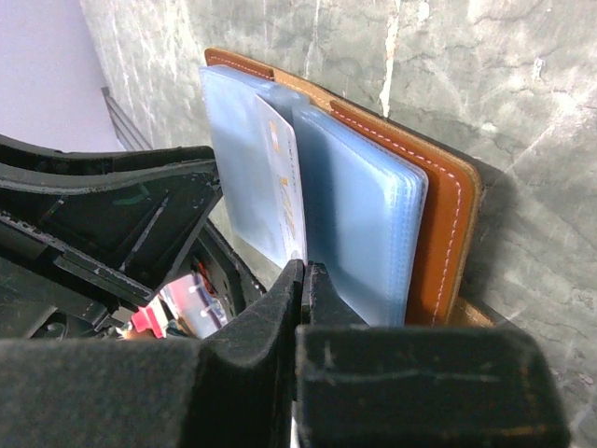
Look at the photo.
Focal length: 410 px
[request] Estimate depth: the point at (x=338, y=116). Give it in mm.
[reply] 123 mm
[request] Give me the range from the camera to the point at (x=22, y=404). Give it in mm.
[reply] 33 mm
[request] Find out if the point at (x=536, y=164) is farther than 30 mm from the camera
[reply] yes
